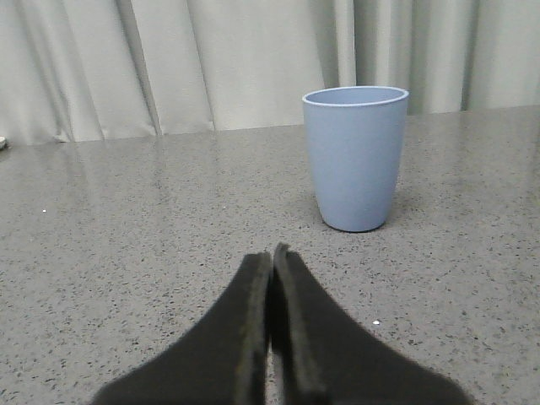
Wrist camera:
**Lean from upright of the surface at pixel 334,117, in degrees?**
around 3°

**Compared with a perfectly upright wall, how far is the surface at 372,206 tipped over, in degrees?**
around 10°

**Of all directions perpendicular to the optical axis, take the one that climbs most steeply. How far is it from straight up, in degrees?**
around 24°

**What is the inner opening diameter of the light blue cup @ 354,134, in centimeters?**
around 8 cm

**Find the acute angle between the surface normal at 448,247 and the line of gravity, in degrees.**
around 0°

